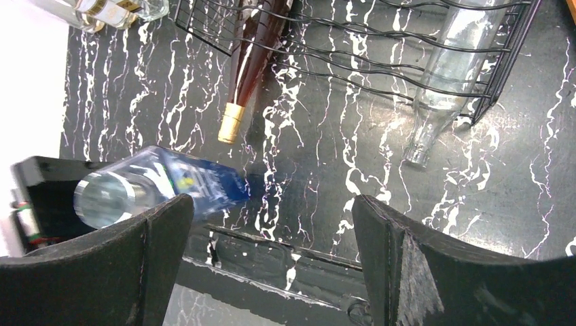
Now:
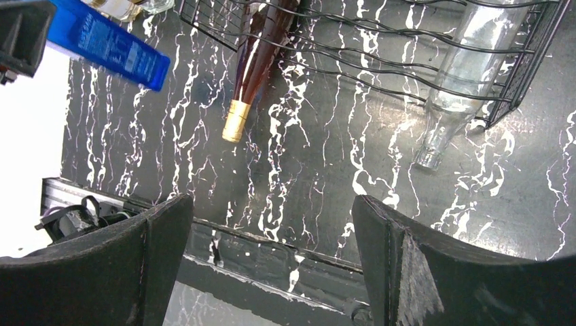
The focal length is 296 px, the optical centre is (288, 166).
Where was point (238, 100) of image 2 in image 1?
[233, 103]
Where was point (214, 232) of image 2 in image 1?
[212, 233]
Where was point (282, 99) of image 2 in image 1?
[276, 101]
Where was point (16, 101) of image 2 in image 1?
[13, 109]
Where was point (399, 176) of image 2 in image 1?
[390, 173]
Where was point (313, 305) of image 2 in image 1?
[310, 303]
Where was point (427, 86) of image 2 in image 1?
[414, 85]
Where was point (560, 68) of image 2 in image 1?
[539, 67]
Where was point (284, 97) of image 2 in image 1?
[277, 99]
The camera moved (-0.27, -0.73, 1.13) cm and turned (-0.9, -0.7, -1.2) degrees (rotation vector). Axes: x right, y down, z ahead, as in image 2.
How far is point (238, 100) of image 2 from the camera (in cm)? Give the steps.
In image 1: (233, 103)
Lens distortion: small
Without the rotation = (233, 103) rotated by (0.9, 0.7, 1.2) degrees = (238, 97)
Parallax in y = 97 − 100 = -3 px, too small to triangulate
Depth ≈ 43.5 cm
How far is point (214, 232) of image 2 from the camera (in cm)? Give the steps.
In image 1: (212, 233)
Lens distortion: small
Without the rotation = (212, 233) rotated by (0.9, 0.7, 1.2) degrees = (215, 226)
Parallax in y = 226 − 232 = -6 px, too small to triangulate
Depth ≈ 52.0 cm
